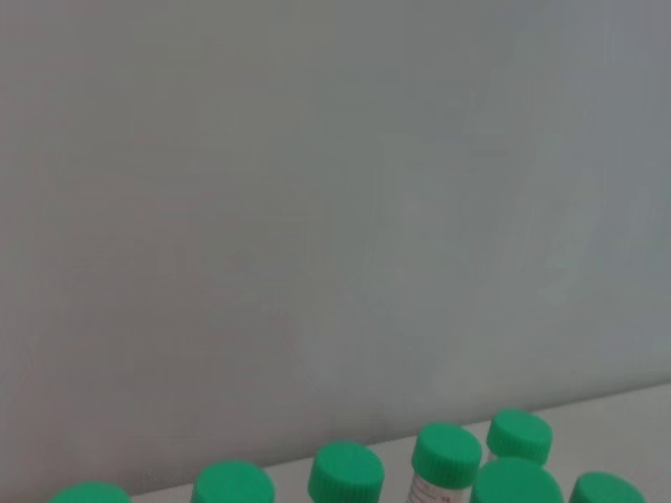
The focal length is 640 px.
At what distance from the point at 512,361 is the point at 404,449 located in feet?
0.34

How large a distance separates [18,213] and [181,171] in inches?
3.04

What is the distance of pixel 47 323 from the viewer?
1.070 feet

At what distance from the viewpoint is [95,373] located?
34.9cm

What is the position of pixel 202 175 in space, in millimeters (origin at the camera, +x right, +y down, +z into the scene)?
(-64, -40, 327)

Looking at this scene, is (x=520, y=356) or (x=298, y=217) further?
(x=520, y=356)

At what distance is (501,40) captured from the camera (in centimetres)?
36.0

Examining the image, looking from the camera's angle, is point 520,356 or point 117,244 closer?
point 117,244

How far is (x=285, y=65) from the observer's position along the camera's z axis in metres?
0.32

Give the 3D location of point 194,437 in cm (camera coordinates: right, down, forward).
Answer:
(-8.2, 11.2, 39.1)

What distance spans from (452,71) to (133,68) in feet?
0.56

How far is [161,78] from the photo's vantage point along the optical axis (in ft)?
0.99

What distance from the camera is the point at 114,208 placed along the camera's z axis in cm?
31.6

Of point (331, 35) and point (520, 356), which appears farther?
point (520, 356)

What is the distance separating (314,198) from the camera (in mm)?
356

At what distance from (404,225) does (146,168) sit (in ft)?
0.51

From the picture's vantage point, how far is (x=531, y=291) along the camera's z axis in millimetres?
455

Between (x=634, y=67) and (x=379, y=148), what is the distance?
7.03 inches

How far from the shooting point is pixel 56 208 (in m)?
0.30

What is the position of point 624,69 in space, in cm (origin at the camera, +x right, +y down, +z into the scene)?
(18.4, -11.5, 40.2)

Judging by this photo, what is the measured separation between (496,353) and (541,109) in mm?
178
